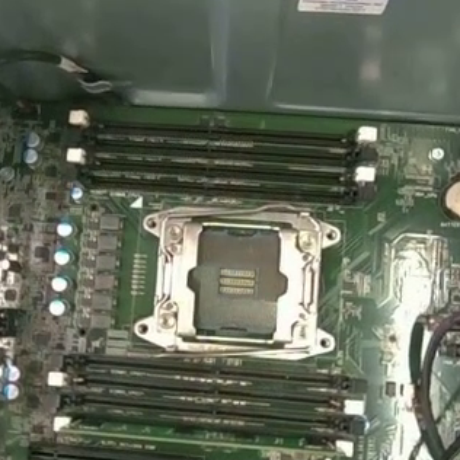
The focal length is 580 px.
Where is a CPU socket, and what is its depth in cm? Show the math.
Position in the image: (239, 272)
Endpoints: (157, 276), (319, 285)
Size in the image = sqrt((319 - 157)**2 + (285 - 276)**2) = 162 px
True size ~ 8.4 cm
Distance = focal length * true size / size in the image = 580 * 8.4 / 162 = 30.1 cm
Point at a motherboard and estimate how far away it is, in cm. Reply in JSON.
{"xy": [181, 288], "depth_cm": 29.6}
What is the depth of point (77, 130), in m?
0.297
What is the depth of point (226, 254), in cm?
30.0
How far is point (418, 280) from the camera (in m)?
0.296
